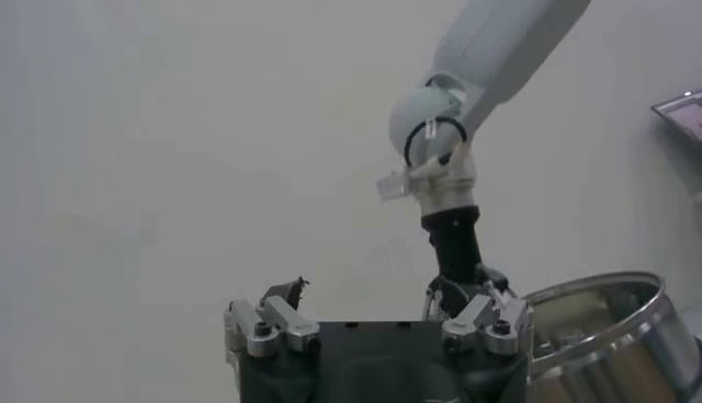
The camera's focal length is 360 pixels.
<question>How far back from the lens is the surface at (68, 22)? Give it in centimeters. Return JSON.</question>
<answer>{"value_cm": 74.0}</answer>
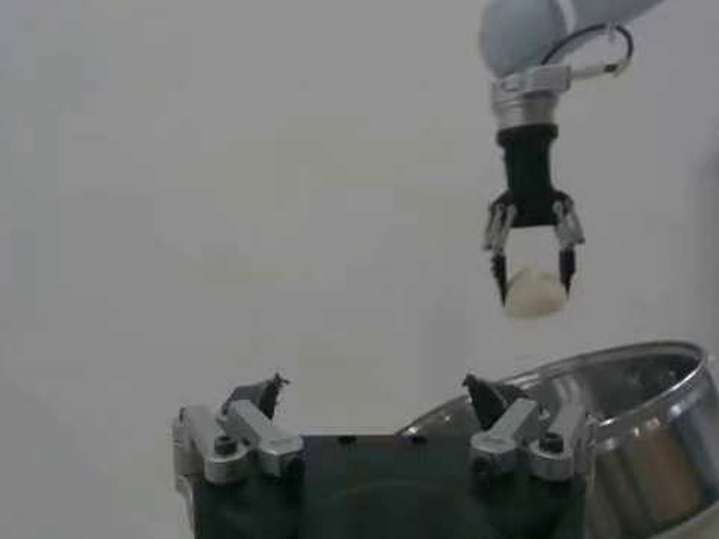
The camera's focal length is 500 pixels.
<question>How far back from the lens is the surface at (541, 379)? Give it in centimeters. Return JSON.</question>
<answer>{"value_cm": 58.3}</answer>
